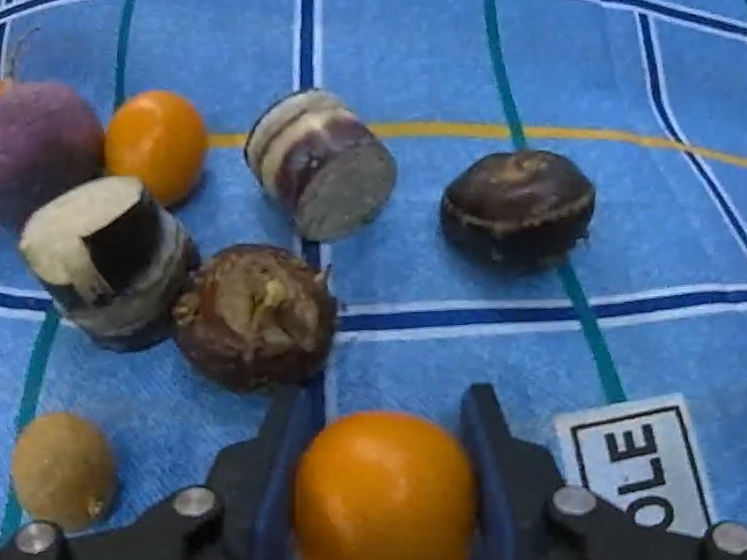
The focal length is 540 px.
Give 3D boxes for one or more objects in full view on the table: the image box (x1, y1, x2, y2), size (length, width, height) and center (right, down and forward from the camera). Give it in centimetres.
dark brown chestnut: [174, 244, 337, 392], [3.6, 3.4, 1.9], [-2.8, 1.2, 12.9] cm
dark brown chestnut: [440, 150, 596, 270], [3.7, 3.5, 2.3], [4.1, -1.7, 15.1] cm

